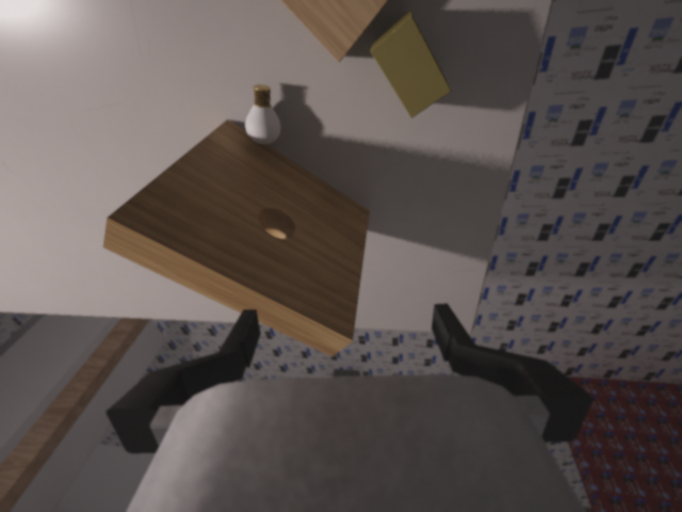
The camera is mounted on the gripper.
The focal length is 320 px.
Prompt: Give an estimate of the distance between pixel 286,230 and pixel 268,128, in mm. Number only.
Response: 74

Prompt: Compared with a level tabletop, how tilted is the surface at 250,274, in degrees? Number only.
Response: 90

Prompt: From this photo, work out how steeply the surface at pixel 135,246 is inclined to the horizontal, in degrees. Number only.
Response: 0

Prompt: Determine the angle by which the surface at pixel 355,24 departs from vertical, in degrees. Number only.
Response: 90

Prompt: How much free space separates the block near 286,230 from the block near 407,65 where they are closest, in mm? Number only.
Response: 91

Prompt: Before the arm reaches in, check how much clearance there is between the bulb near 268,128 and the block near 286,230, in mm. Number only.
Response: 6

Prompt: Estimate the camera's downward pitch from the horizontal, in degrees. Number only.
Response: 49

